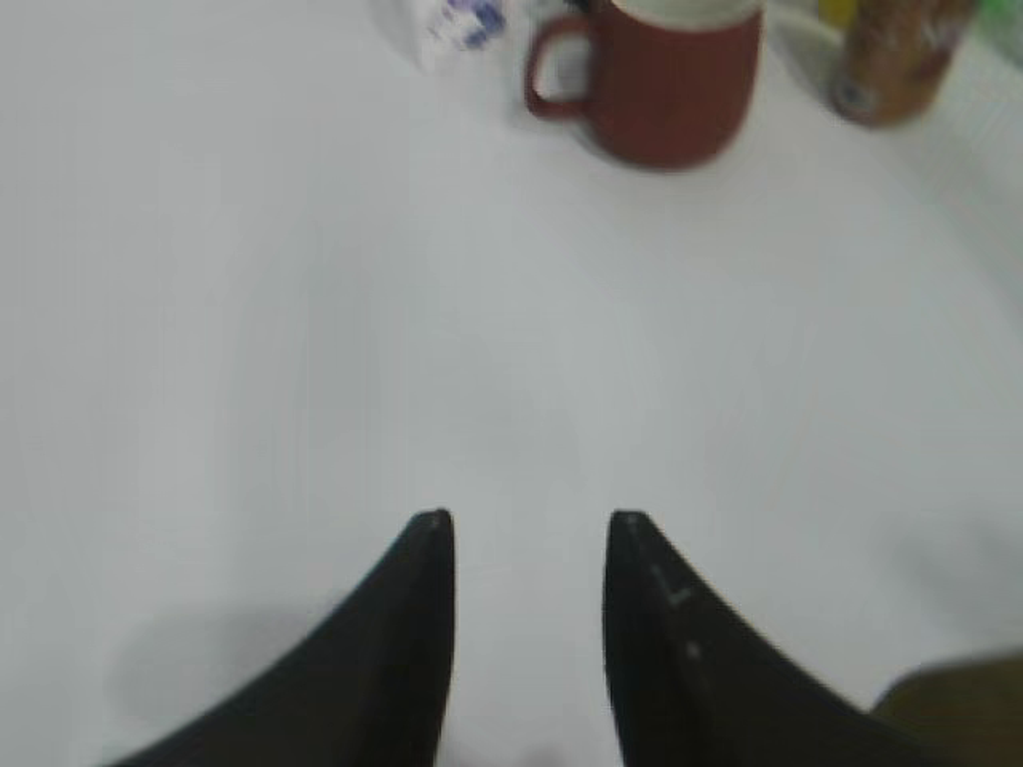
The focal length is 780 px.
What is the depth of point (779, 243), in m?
0.389
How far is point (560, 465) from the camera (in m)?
0.319
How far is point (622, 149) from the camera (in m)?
0.411
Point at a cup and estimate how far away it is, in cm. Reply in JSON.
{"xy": [673, 64], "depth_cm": 35.9}
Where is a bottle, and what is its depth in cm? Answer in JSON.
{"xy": [900, 40], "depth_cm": 39.9}
